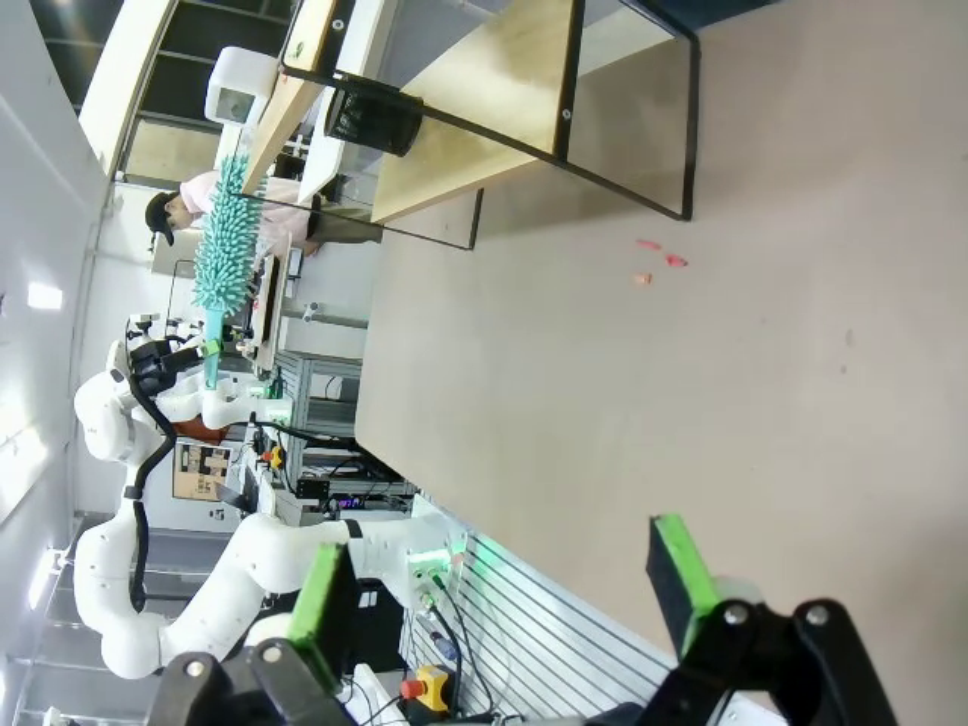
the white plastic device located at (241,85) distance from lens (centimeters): 50.2
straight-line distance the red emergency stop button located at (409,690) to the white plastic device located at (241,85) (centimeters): 103.5
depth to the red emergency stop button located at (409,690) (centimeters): 93.2
